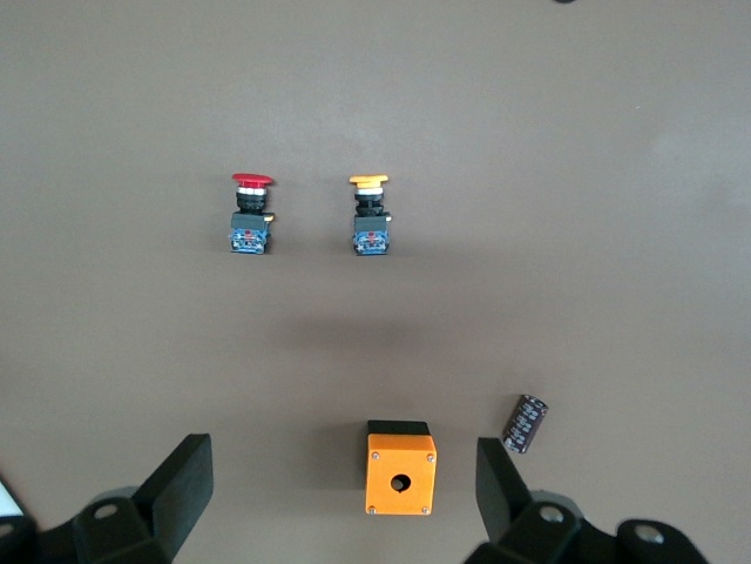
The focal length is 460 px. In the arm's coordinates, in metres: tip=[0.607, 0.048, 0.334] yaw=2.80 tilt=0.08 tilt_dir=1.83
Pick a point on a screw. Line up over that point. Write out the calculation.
Screw: at (648, 534)
Where the gripper would land: (351, 283)
Offset right in the picture ≈ 0.064 m
Offset up in the picture ≈ 0.018 m, ignoring height (the point only appears below the landing spot because of the viewpoint)
Picture right, in the arm's axes = (cos(yaw), sin(yaw)) = (cos(2.80), sin(2.80)) = (-0.942, 0.335)
Picture up, in the arm's axes = (-sin(yaw), cos(yaw)) = (-0.335, -0.942)
Move = offset right * picture right + offset up * picture up = 0.064 * (-0.942, 0.335) + 0.018 * (-0.335, -0.942) = (-0.066, 0.004) m
Goal = tip + move = (0.607, 0.048) + (-0.066, 0.004) = (0.541, 0.052) m
Distance to move = sqrt((-0.066)^2 + 0.004^2) = 0.066 m
Lined up already (within 0.02 m)? 0.066 >= 0.02, so no
